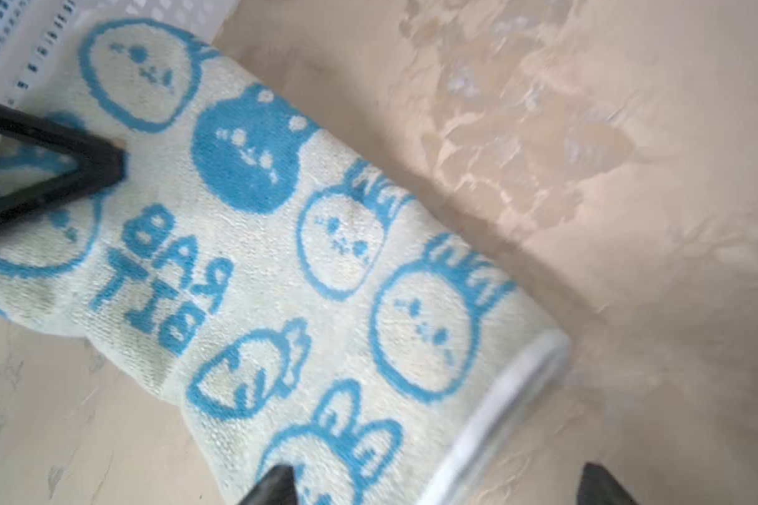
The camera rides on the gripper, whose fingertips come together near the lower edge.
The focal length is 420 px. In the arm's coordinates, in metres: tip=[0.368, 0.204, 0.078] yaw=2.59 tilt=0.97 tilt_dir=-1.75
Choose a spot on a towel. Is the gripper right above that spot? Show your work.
Towel: pixel (267, 282)
Spot straight below the gripper: (517, 480)
Error right in the picture ~ -0.101 m
Error up in the picture ~ 0.075 m
Picture right, in the arm's axes = (cos(yaw), sin(yaw)) = (cos(2.59), sin(2.59)) = (-0.852, 0.524)
Picture up, in the arm's axes = (-sin(yaw), cos(yaw)) = (-0.524, -0.852)
Move = error right * picture right + error up * picture up = -0.101 * (-0.852, 0.524) + 0.075 * (-0.524, -0.852) = (0.047, -0.117) m
Goal = tip + move = (0.368, 0.204) + (0.047, -0.117) = (0.415, 0.087) m
Distance to move = sqrt(0.047**2 + (-0.117)**2) = 0.126 m
Lined up (within 0.02 m)? 0.126 >= 0.02, so no
